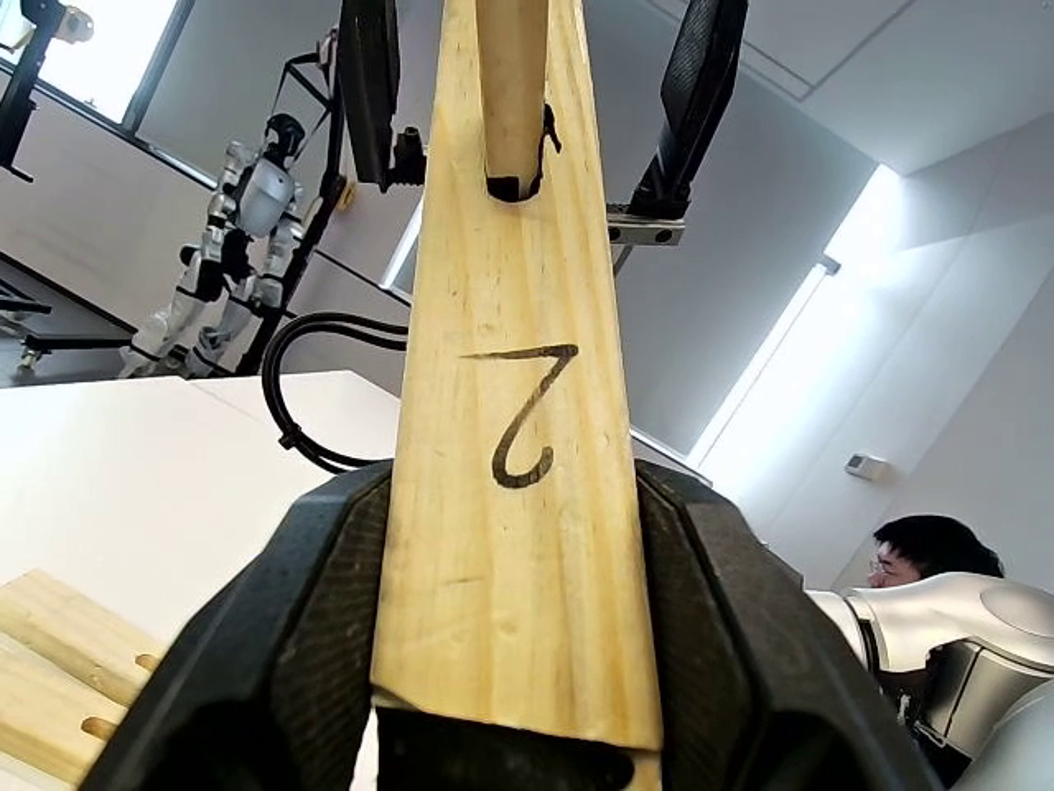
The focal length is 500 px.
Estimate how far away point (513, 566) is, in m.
0.07
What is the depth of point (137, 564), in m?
0.41
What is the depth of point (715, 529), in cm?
6.8
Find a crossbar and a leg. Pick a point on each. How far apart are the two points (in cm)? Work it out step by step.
Crossbar: pixel (511, 98), depth ~ 10.0 cm
Leg: pixel (514, 495), depth ~ 8.1 cm
Offset in the image plane ~ 7.7 cm
Depth offset = 10.0 - 8.1 = 1.9 cm
Distance = sqrt(offset in the image plane**2 + depth offset**2) = sqrt(7.7**2 + 1.9**2) = 7.9 cm
